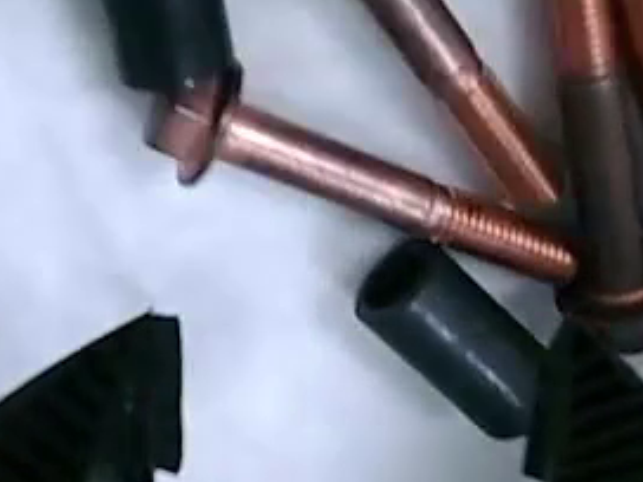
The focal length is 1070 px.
farther object (pixel (492, 176) | pixel (79, 480)):
pixel (492, 176)
point-to-point distance pixel (237, 320)–pixel (102, 100) (centimetres):
4.6
depth excess of pixel (284, 402) over pixel (639, 452) (centimetres):
8.7
distance camera to pixel (102, 100) (centimetres):
16.1
foreground pick, pixel (237, 320) vs pixel (592, 64):
pixel (592, 64)
